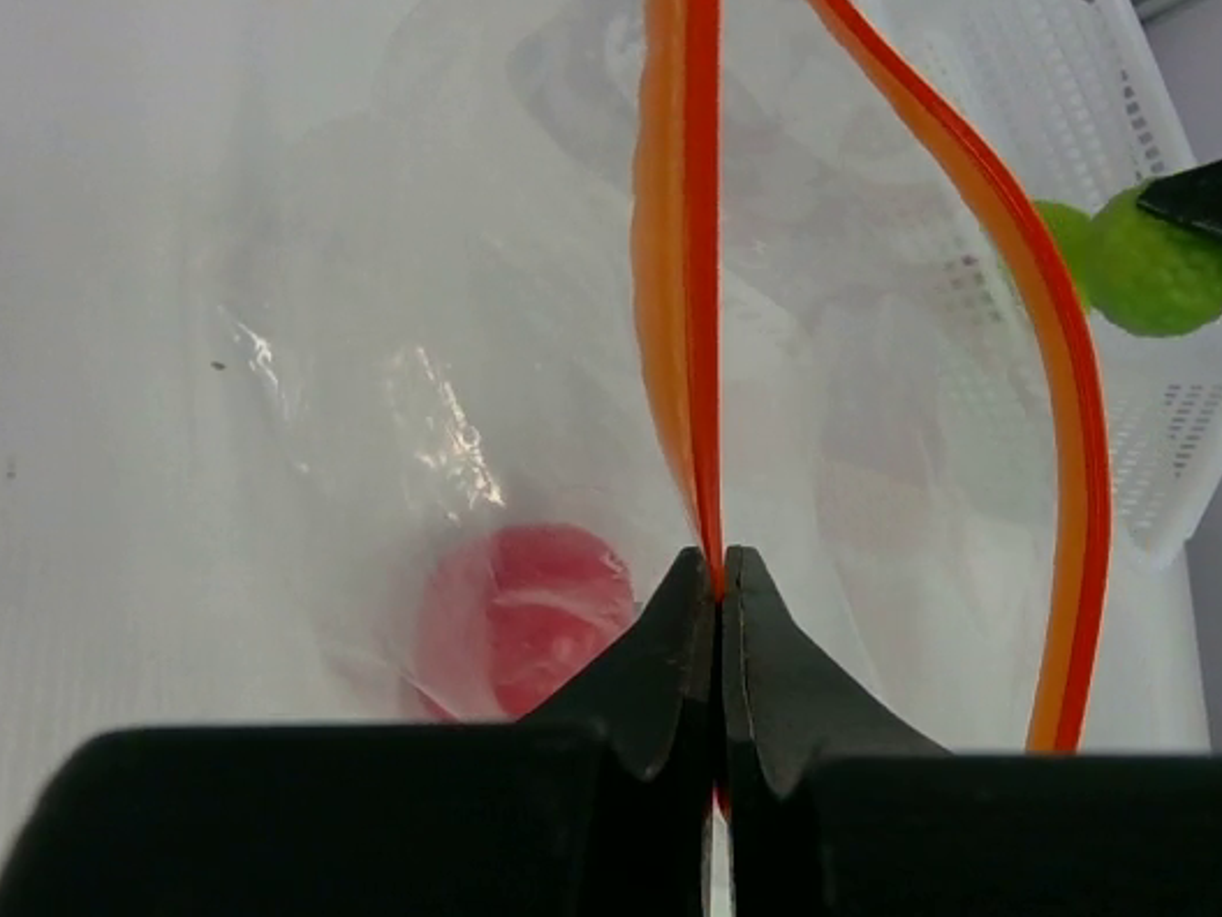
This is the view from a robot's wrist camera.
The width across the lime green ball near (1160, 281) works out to 0.074 metres.
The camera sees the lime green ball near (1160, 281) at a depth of 0.425 metres.
